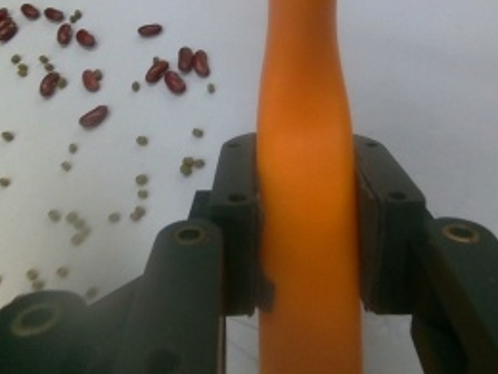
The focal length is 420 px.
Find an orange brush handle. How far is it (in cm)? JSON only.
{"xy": [305, 165], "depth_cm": 8.4}
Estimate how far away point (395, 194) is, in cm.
7.7
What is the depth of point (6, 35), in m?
0.27
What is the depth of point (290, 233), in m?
0.08
